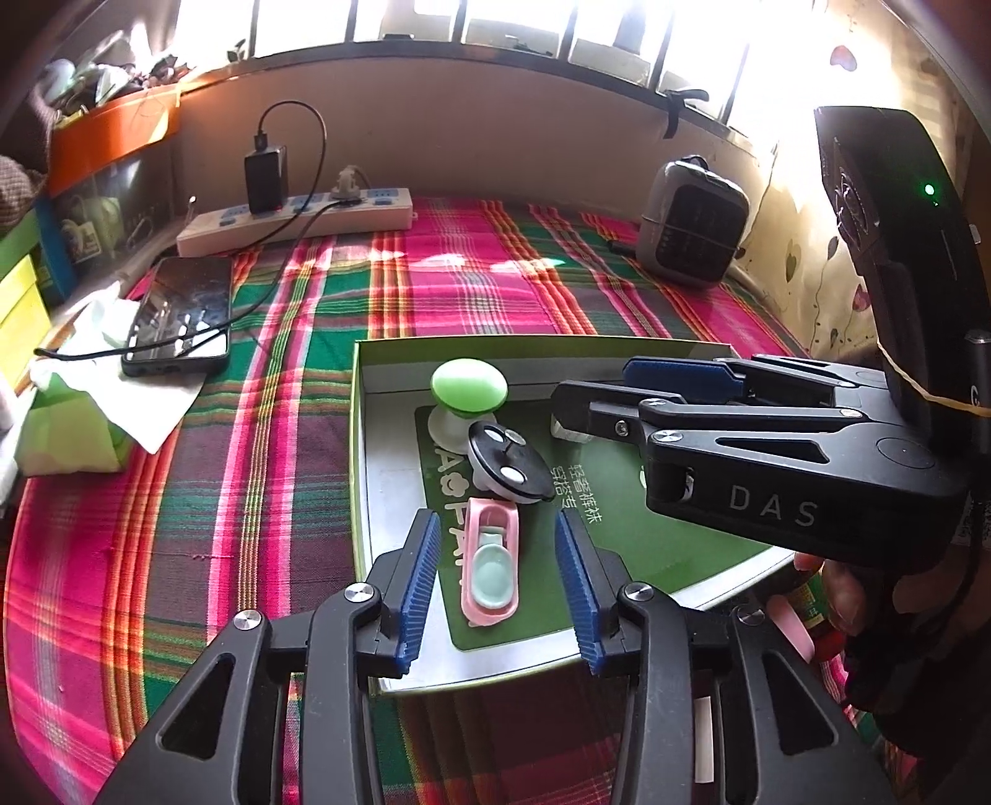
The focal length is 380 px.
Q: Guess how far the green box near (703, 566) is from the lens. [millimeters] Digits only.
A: 157
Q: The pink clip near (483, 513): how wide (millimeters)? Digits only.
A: 19
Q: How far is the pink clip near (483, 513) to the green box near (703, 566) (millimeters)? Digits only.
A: 114
